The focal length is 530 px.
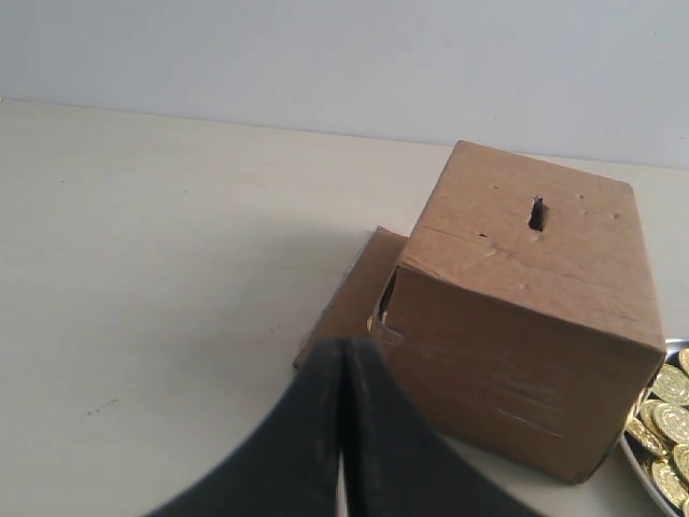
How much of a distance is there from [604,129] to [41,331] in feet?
2.155

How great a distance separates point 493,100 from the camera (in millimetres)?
654

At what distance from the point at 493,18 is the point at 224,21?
0.976 feet

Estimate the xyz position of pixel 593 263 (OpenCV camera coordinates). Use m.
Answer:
(0.141, 0.016, 0.300)

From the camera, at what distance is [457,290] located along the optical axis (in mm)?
268

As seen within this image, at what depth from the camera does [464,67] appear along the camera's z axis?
0.627 meters

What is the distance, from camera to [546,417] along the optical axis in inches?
11.33

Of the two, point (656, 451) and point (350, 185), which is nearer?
point (656, 451)

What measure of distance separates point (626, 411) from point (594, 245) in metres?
0.096

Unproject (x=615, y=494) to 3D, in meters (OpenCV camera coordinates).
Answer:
(0.154, 0.147, 0.302)

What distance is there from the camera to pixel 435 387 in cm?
30.3

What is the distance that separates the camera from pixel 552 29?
603 millimetres

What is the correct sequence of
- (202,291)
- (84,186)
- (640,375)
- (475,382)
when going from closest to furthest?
(640,375) < (475,382) < (202,291) < (84,186)

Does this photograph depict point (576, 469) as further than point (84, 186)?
No

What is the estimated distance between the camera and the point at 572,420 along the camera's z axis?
283mm

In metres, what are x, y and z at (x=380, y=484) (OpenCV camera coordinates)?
(0.005, 0.030, 0.065)

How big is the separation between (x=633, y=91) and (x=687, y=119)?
90mm

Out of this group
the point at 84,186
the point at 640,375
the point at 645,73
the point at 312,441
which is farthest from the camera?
the point at 645,73

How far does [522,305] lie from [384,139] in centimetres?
44.2

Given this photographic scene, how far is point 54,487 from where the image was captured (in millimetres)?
270

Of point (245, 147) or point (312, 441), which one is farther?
point (245, 147)

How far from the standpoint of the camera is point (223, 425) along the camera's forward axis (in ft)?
1.010

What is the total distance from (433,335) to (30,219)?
0.358 meters
